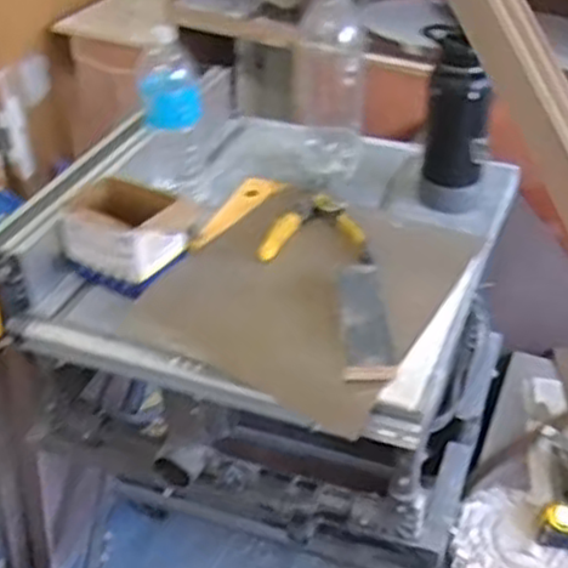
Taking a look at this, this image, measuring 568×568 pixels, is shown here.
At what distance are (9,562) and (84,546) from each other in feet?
0.46

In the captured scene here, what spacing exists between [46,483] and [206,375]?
80.4cm

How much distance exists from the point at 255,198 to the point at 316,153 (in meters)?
0.12

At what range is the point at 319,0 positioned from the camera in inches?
44.31

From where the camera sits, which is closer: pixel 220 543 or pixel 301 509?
pixel 301 509

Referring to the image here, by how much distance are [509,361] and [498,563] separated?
44.8 cm

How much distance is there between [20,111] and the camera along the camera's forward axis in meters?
2.77

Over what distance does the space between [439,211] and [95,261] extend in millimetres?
486

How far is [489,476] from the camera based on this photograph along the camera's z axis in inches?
51.51

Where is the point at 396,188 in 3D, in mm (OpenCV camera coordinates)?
(166, -141, 1218)

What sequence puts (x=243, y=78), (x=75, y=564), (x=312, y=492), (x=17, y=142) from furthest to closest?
(x=17, y=142), (x=243, y=78), (x=75, y=564), (x=312, y=492)

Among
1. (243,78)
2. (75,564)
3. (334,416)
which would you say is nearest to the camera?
(334,416)

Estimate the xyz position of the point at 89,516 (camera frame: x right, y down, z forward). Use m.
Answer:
(-0.376, 0.450, 1.605)

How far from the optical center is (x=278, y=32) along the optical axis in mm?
1624

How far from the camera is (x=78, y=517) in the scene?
1599mm

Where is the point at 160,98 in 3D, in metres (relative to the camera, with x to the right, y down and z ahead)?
(-0.163, -0.246, 1.108)

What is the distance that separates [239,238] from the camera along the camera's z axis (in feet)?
3.40

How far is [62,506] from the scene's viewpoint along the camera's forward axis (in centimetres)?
159.0

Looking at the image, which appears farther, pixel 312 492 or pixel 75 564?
pixel 75 564

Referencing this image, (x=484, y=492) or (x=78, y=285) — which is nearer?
(x=78, y=285)

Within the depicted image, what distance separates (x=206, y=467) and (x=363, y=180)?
48.2cm

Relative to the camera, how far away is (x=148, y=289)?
3.290 ft

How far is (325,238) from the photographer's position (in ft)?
3.46
